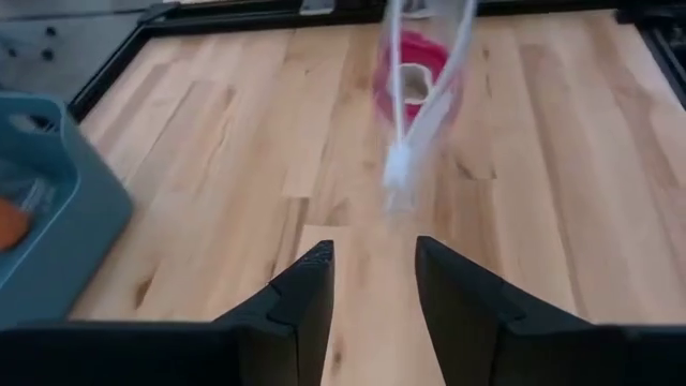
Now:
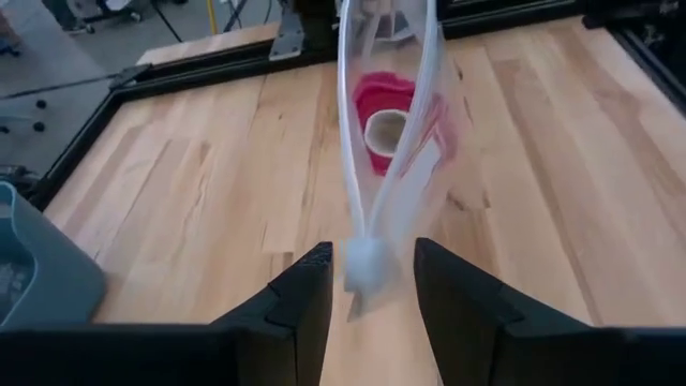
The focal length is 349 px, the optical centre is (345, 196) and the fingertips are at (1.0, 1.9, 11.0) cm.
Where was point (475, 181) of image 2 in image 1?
[485, 156]
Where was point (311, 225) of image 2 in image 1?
[328, 177]
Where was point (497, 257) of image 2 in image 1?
[497, 225]
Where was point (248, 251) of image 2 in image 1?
[267, 193]
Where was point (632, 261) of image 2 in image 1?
[618, 246]
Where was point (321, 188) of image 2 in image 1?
[340, 143]
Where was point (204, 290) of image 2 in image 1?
[223, 225]
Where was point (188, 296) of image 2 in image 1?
[208, 229]
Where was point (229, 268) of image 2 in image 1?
[249, 207]
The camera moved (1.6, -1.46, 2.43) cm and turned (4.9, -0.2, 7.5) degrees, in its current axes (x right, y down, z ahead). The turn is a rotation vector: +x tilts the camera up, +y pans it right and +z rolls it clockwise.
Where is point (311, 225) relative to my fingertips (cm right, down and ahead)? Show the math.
Match in image 1: (328, 177)
Lens distortion: small
With the camera's turn undone = (328, 177) rotated by (-4.9, 0.2, -7.5) degrees = (329, 209)
Disparity in x = 329 − 311 = 18 px
Pixels from centre = 329 − 345 = -16 px
Depth = (focal length × move right − pixels from centre × move ahead) ÷ disparity = (349 × 1.6 − (-16) × 2.43) ÷ 18 = (558.4 − (-38.88)) ÷ 18 = 597.28 ÷ 18 = 33.2 cm
Right of the camera = (x − centre x) × depth ÷ focal length = (311 − 345) × 33.2 ÷ 349 = -3.2 cm
Down from the camera = (y − centre y) × depth ÷ focal length = (225 − 196) × 33.2 ÷ 349 = 2.8 cm
Offset = (right, down, depth) − fingertips = (-3.2, 2.8, 33.2) − (1.0, 1.9, 11.0) = (-4.2, 0.9, 22.2) cm
Would the fingertips close on that exact spot? no
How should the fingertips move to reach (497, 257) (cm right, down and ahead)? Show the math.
Match in image 1: (497, 225)
Lens distortion: small
With the camera's turn undone = (497, 225) rotated by (-4.9, 0.2, -7.5) degrees = (504, 235)
Disparity in y = 235 − 257 = -22 px
Pixels from centre = 235 − 196 = 39 px
Depth = (focal length × move down − pixels from centre × move ahead) ÷ disparity = (349 × (-1.46) − 39 × 2.43) ÷ (-22) = (-509.54 − 94.77) ÷ (-22) = -604.31 ÷ (-22) = 27.5 cm
Right of the camera ≈ 12.1 cm
Down from the camera ≈ 4.9 cm
Offset = (right, down, depth) − fingertips = (12.1, 4.9, 27.5) − (1.0, 1.9, 11.0) = (11.1, 3.0, 16.5) cm
Would the fingertips close on that exact spot? no
